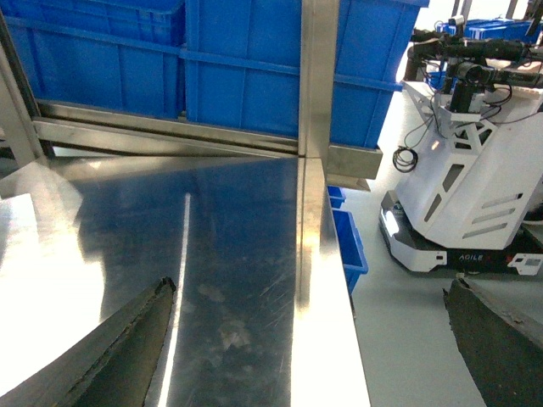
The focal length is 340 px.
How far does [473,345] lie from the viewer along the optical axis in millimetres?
88

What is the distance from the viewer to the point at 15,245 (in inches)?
18.03

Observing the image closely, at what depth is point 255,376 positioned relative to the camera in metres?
0.296

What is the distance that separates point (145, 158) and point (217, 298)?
46.2 cm

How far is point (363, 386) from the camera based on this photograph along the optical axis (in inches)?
11.35

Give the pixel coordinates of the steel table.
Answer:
[237, 220]

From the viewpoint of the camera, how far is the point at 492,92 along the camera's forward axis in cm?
108.0

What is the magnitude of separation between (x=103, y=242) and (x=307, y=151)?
435 millimetres

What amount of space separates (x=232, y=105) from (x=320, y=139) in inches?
8.46

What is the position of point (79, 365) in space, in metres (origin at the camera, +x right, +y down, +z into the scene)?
(-0.040, 0.031, 0.069)

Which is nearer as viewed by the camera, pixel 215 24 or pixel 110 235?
pixel 110 235

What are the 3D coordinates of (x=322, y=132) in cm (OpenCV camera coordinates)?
(9.4, -16.2, 70.2)

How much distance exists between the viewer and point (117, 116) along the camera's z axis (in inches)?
29.81

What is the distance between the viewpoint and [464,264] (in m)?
1.604

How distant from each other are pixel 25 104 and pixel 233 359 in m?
0.712

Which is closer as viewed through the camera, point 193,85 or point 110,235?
point 110,235

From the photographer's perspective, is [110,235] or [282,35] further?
[282,35]

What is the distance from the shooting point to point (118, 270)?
416 mm
